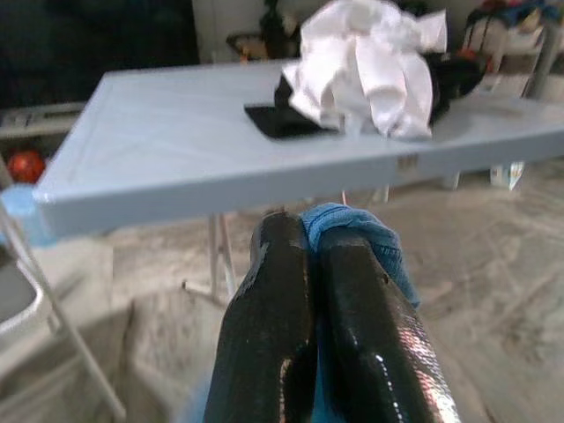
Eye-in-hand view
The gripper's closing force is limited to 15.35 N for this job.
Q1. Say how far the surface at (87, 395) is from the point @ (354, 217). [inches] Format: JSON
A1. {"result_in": 39}

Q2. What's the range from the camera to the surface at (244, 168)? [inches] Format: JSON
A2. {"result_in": 14}

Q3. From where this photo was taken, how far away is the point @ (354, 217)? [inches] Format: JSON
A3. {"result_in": 3}

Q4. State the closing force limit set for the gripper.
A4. 15.35 N

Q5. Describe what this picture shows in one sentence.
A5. A dark gripper holds a piece of blue fabric in front of a grey folding table, which has crumpled white and black fabric on top.

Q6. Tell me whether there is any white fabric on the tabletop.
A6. Yes, there is.

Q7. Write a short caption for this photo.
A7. A gripper holding blue fabric near a table with a pile of cloth.

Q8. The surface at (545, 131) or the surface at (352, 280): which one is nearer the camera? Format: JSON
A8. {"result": "surface at (352, 280)"}

